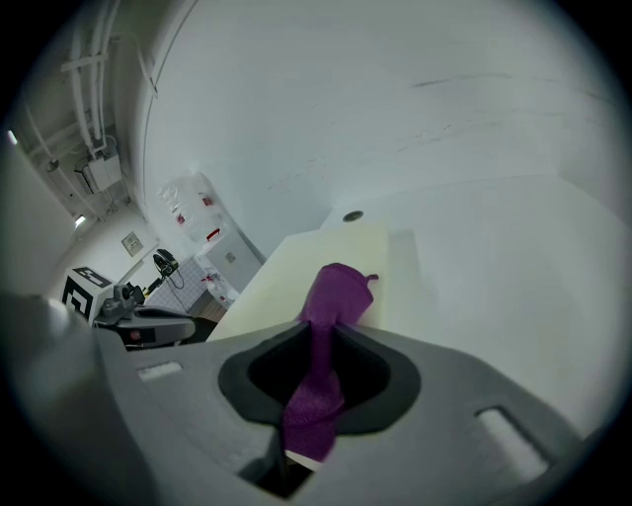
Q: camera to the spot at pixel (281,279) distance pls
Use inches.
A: Around 10.3 in.
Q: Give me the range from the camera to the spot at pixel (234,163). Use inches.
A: It's about 25.4 in away.
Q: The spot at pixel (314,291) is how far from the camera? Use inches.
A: Maybe 4.7 in.
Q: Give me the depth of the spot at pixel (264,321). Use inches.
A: Its depth is about 7.4 in.
